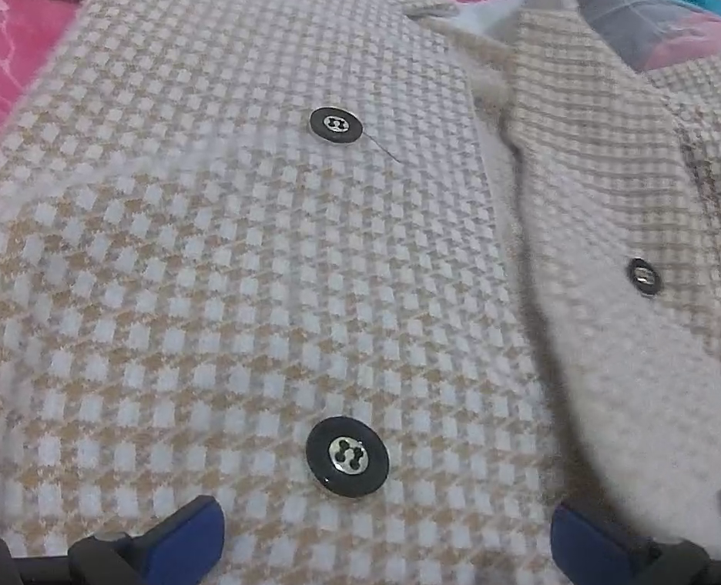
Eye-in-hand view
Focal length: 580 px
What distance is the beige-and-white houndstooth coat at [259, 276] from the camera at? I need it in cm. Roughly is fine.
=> 21
